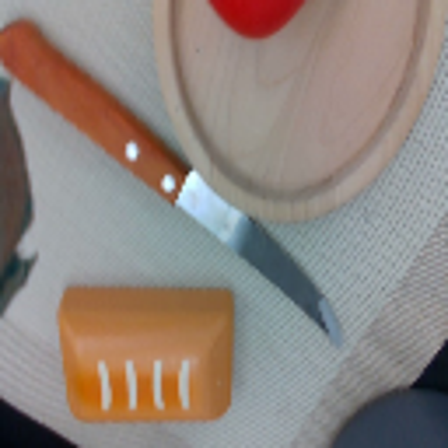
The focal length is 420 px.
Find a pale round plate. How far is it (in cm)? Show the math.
Pixel: (295, 124)
Edges: (169, 110), (418, 110)
Size in pixels = 418 - 169 = 249 px
Real size ≈ 11.0 cm
Distance = focal length · real size / size in pixels = 420 · 11.0 / 249 = 18.6 cm
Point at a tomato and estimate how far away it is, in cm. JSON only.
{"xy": [260, 19], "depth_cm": 14.6}
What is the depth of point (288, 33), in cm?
18.8
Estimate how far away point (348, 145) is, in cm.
20.0
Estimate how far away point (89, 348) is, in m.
0.219
